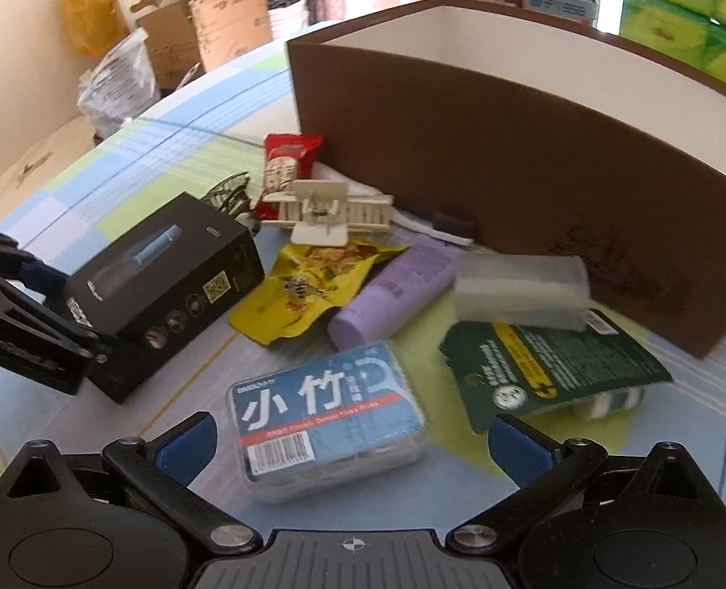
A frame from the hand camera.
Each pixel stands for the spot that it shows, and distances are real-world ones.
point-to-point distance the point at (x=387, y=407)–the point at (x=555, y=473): 10.3cm
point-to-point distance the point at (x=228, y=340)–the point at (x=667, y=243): 25.5cm
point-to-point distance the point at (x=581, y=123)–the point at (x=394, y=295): 13.3cm
